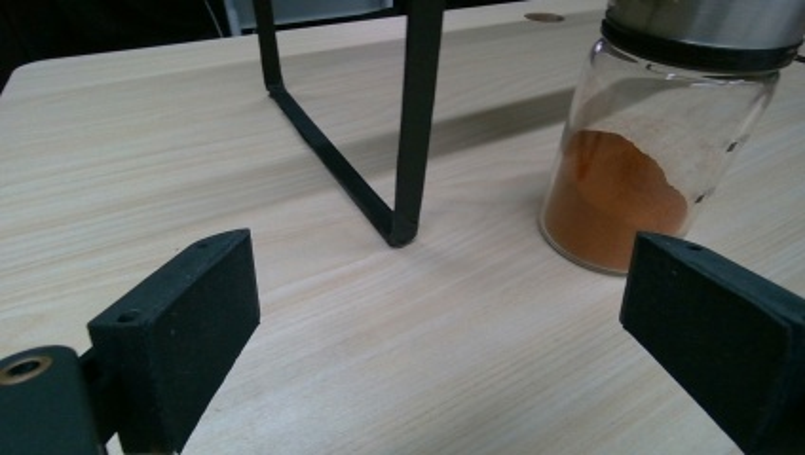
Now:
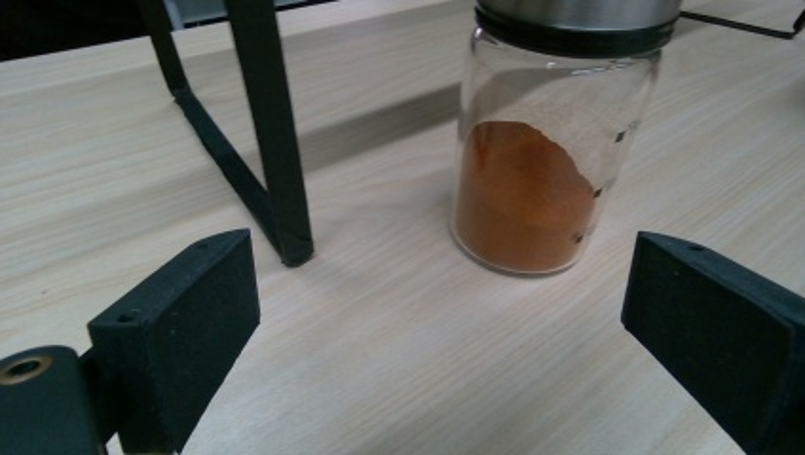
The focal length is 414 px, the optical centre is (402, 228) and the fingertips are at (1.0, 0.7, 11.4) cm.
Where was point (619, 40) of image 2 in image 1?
[744, 58]
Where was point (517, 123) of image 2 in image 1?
[611, 134]
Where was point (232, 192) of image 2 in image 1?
[331, 178]
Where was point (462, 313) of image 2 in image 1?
[554, 301]
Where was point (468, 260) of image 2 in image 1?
[558, 255]
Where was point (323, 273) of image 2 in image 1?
[425, 256]
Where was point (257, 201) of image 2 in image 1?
[359, 187]
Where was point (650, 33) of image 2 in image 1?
[774, 54]
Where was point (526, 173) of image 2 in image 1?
[620, 179]
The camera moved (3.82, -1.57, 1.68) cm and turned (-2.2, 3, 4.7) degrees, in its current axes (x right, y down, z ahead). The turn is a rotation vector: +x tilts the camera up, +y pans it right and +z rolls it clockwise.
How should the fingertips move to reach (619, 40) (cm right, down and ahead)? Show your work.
Same point in image 1: (744, 58)
Lens distortion: small
With the camera's turn undone = (744, 58) rotated by (2.2, -3, -4.7) degrees = (699, 20)
Parallax in x = 699 − 619 = 80 px
Pixels from centre = 699 − 402 = 297 px
Depth = (focal length × move right − pixels from centre × move ahead) / parallax = (414 × 3.82 − 297 × 1.68) / 80 = (1581.48 − 498.96) / 80 = 1082.52 / 80 = 13.5 cm
Right of the camera = (x − centre x) × depth / focal length = (619 − 402) × 13.5 / 414 = 7.1 cm
Down from the camera = (y − centre y) × depth / focal length = (40 − 228) × 13.5 / 414 = -6.1 cm
From the fingertips = (right, down, depth) − fingertips = (7.1, -6.1, 13.5) − (1.0, 0.7, 11.4) = (6.1, -6.8, 2.1) cm
Between the fingers? no
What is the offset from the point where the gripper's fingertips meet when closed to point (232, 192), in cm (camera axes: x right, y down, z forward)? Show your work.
Same point in image 1: (331, 178)
Lens distortion: small
With the camera's turn undone = (331, 178) rotated by (2.2, -3, -4.7) degrees = (303, 168)
Parallax in x = 303 − 232 = 71 px
Pixels from centre = 303 − 402 = -99 px
Depth = (focal length × move right − pixels from centre × move ahead) / parallax = (414 × 3.82 − (-99) × 1.68) / 71 = (1581.48 − (-166.32)) / 71 = 1747.8 / 71 = 24.6 cm
Right of the camera = (x − centre x) × depth / focal length = (232 − 402) × 24.6 / 414 = -10.1 cm
Down from the camera = (y − centre y) × depth / focal length = (192 − 228) × 24.6 / 414 = -2.1 cm
From the fingertips = (right, down, depth) − fingertips = (-10.1, -2.1, 24.6) − (1.0, 0.7, 11.4) = (-11.1, -2.8, 13.2) cm
Between the fingers? no
